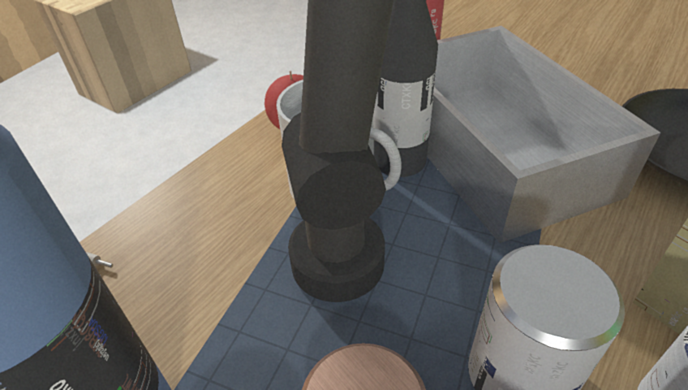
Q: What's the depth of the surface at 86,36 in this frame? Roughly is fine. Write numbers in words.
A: two hundred four centimetres
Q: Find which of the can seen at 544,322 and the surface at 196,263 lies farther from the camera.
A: the surface at 196,263
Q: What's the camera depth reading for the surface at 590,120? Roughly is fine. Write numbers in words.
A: fifty centimetres
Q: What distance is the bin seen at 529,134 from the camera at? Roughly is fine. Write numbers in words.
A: fifty-seven centimetres
